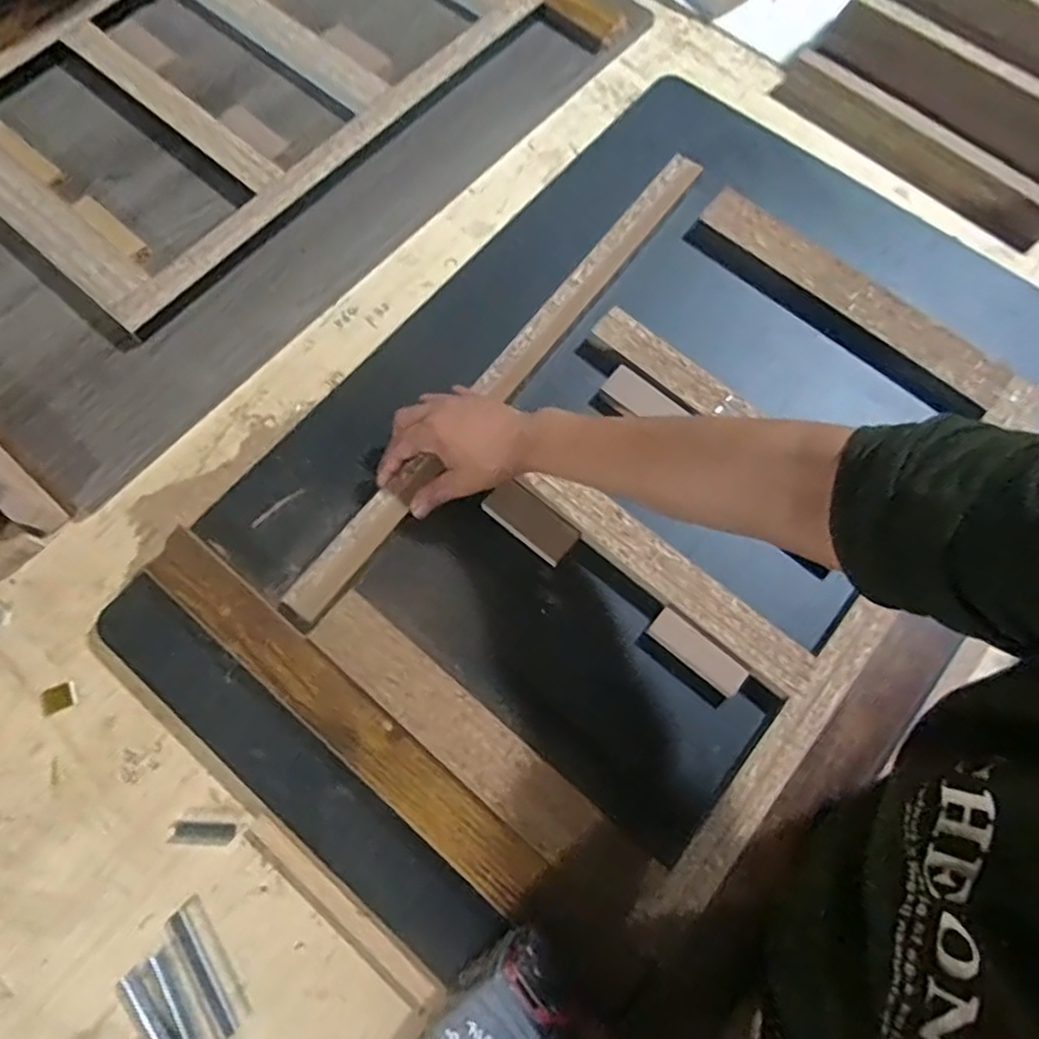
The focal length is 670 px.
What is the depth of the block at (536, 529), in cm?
55.8
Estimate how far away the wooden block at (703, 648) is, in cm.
53.1
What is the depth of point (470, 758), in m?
0.49
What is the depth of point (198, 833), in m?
0.50
